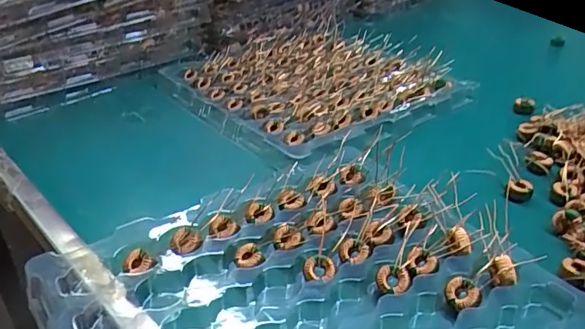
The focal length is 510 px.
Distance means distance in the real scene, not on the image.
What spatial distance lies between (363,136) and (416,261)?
0.18m

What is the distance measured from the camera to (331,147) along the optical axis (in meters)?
0.48

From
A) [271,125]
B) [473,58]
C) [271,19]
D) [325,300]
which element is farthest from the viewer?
[271,19]

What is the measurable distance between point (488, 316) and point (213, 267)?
0.600 feet

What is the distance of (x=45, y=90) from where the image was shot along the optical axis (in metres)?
0.59

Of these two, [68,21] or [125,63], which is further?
[125,63]

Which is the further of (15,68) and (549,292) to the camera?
(15,68)

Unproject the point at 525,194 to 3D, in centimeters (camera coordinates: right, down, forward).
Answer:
(20.4, 2.7, 44.4)

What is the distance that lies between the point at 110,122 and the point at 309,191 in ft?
0.95

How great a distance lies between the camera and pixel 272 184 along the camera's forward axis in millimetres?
424

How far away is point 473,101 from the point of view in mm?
596

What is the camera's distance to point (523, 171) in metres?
0.46

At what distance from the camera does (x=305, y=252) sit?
0.36 metres

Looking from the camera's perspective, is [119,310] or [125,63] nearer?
[119,310]

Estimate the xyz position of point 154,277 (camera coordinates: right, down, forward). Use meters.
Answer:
(-0.093, 0.076, 0.340)

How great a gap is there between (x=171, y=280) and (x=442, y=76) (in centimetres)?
43.4

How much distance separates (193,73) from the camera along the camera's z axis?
658 mm

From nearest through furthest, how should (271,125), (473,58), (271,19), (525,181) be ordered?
(525,181) < (271,125) < (473,58) < (271,19)

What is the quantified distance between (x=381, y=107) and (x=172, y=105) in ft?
0.82

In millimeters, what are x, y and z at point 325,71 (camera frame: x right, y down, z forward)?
(44, -121, 662)

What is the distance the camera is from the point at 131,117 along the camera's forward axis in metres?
0.58

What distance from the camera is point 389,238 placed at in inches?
14.65

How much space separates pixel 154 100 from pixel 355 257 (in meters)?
0.38
